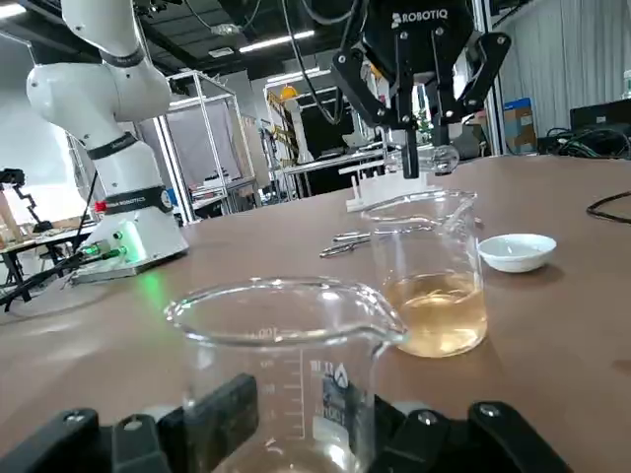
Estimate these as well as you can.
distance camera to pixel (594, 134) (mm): 941
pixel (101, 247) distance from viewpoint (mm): 712
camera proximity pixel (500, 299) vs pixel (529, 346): pixel (529, 346)
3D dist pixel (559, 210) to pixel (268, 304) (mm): 513
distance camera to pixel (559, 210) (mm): 523
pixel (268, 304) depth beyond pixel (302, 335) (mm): 39
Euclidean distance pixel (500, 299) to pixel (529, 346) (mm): 75
